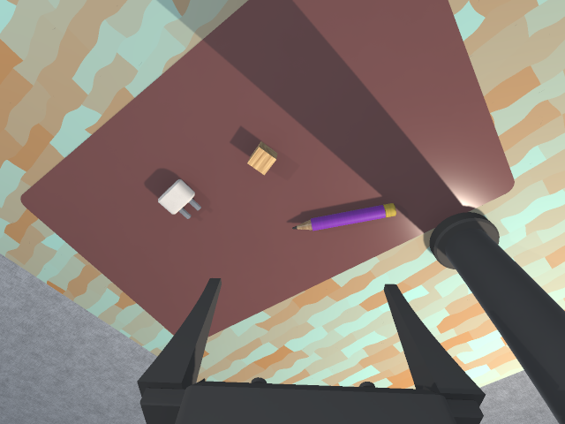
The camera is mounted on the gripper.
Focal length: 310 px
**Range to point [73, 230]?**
48.4 cm

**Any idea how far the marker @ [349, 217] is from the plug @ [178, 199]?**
23.7 cm

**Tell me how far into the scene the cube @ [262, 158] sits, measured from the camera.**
39.0 cm

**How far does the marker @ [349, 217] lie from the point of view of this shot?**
43.5 cm

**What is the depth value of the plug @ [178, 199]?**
42.2 cm

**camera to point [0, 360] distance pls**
167.9 cm

